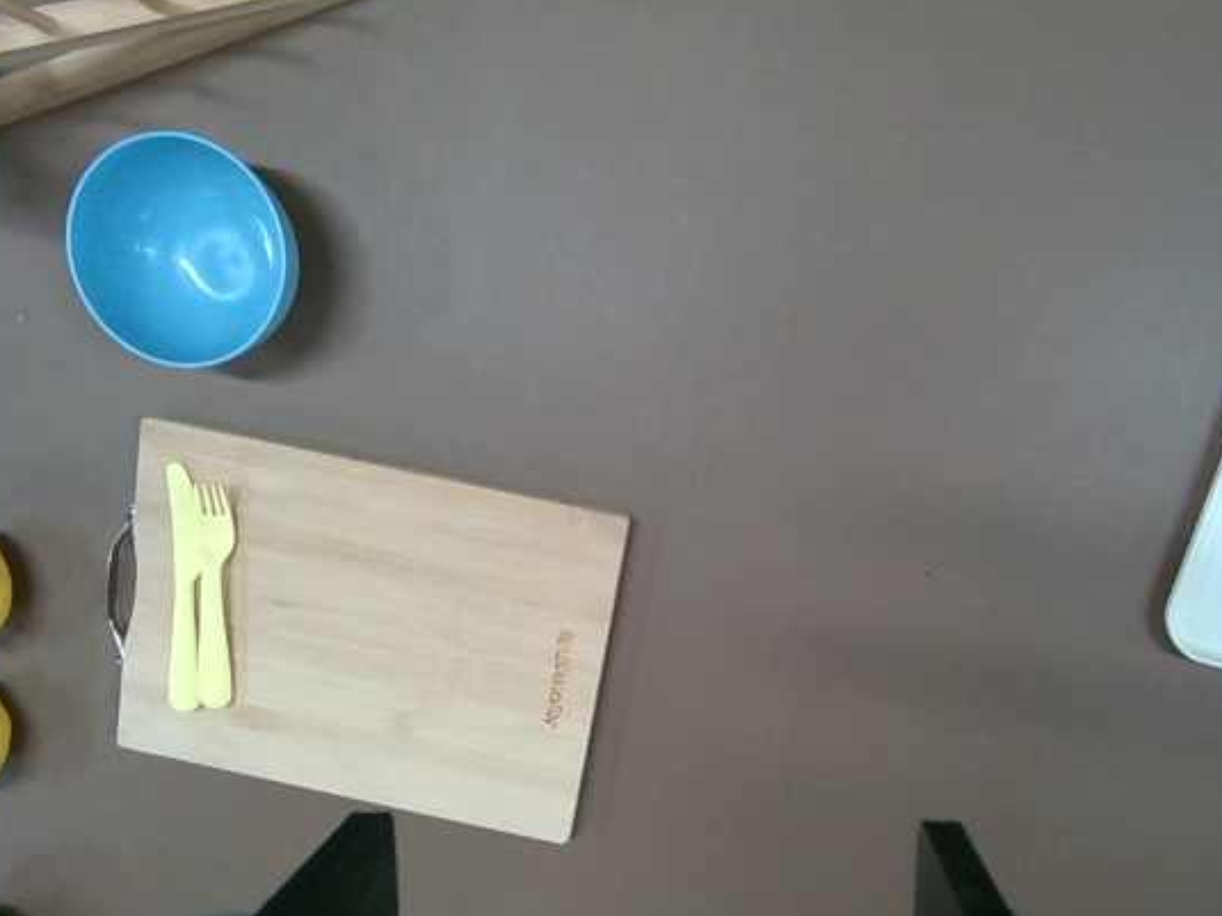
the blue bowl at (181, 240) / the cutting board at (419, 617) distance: 10.9 inches
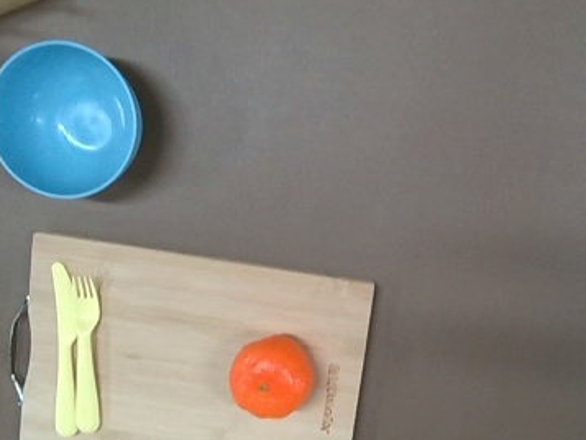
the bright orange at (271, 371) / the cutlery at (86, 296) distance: 7.9 inches
